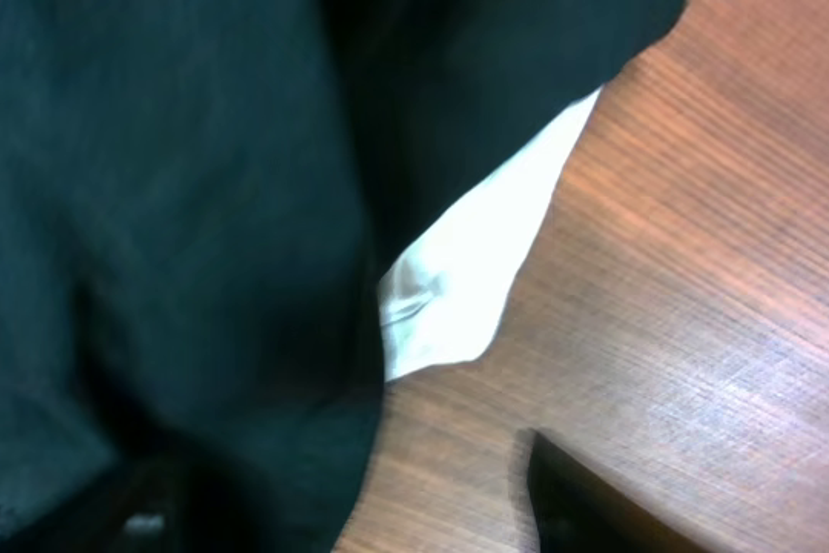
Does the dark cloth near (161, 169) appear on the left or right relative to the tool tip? left
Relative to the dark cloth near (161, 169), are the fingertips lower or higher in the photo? lower
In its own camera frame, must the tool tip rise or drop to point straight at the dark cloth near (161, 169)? up
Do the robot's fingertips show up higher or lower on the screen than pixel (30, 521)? higher
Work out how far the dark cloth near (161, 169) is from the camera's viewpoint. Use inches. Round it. 4
